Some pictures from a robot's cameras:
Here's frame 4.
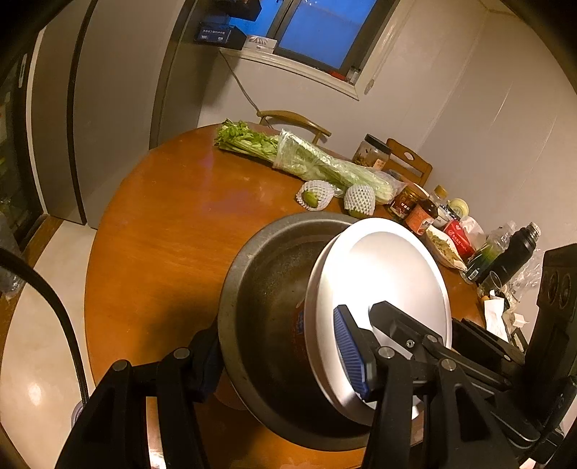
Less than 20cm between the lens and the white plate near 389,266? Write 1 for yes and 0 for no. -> 1
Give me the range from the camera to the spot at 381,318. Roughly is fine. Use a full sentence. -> The range from the camera to the spot at 381,318 is 13cm.
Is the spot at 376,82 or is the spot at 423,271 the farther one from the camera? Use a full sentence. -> Of the spot at 376,82 and the spot at 423,271, the one farther from the camera is the spot at 376,82.
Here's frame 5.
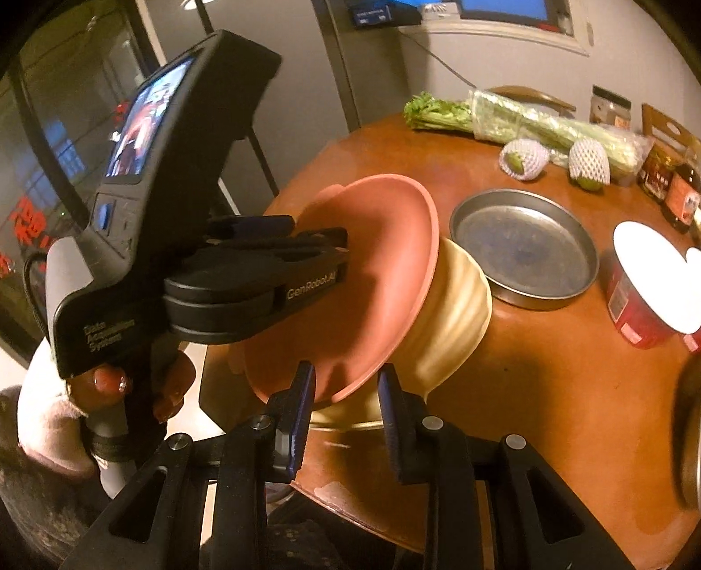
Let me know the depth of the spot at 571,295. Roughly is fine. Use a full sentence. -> From the viewpoint of this photo, the spot at 571,295 is 15cm away.
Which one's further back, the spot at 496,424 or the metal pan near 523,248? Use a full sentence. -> Comparing the spot at 496,424 with the metal pan near 523,248, the object at greater depth is the metal pan near 523,248.
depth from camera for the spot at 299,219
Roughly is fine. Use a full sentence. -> The photo places the spot at 299,219 at a depth of 21cm.
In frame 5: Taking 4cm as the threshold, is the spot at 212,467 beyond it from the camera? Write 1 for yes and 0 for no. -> 1
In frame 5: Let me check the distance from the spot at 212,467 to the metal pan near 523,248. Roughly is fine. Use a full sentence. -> The distance from the spot at 212,467 to the metal pan near 523,248 is 26cm.
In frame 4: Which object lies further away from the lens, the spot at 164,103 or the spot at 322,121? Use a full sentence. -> As for the spot at 164,103 and the spot at 322,121, the farther away is the spot at 322,121.
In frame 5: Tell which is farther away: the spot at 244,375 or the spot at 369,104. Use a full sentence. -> From the camera's viewpoint, the farther of the spot at 244,375 and the spot at 369,104 is the spot at 369,104.
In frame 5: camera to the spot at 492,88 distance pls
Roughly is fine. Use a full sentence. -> The photo places the spot at 492,88 at a depth of 87cm.
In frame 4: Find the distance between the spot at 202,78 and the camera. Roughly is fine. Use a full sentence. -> Seen from the camera, the spot at 202,78 lies at a depth of 86cm.
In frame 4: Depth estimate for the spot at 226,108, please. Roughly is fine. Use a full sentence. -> The spot at 226,108 sits 112cm from the camera.
